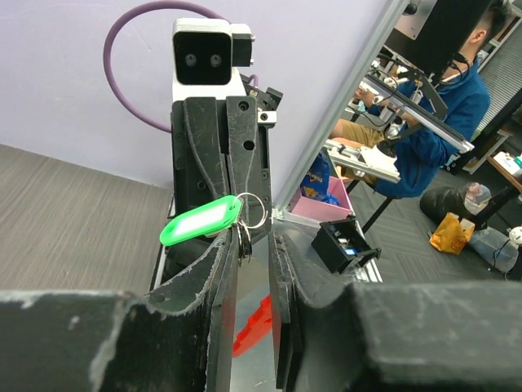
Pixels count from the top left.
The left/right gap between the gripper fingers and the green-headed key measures 1.0 inches left.
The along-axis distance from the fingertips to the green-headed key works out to 0.4 inches.
